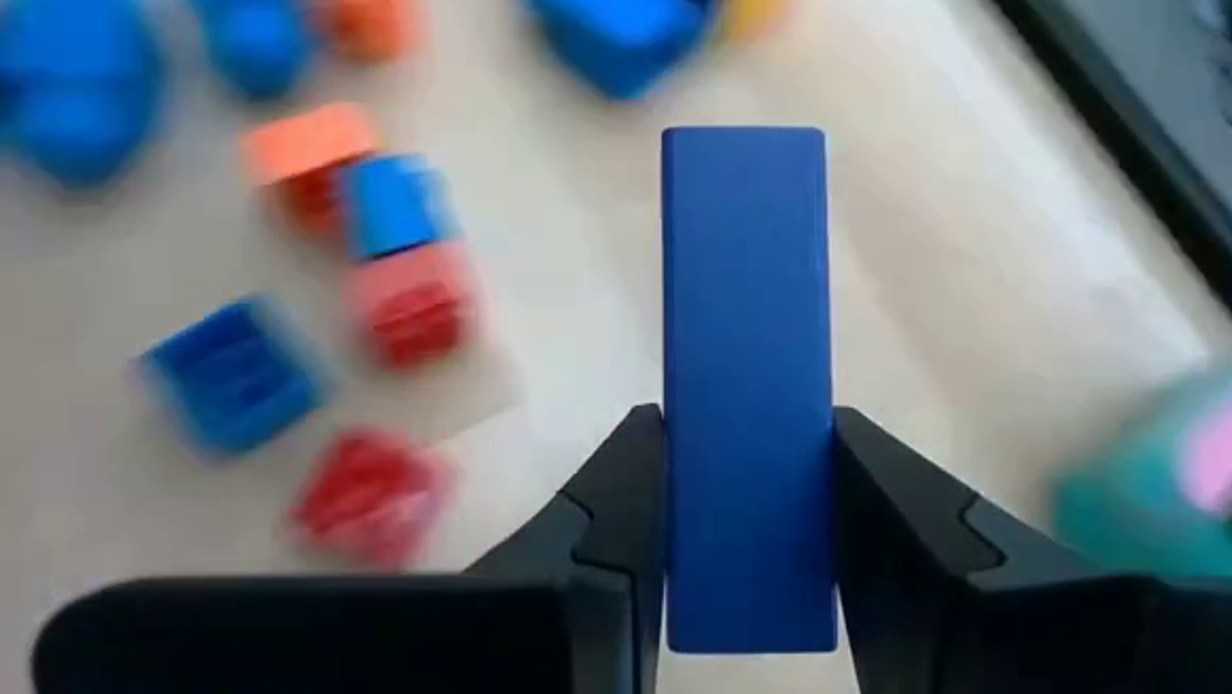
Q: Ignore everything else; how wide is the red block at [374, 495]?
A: About 3.3 centimeters.
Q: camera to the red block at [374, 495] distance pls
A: About 18.4 centimeters.
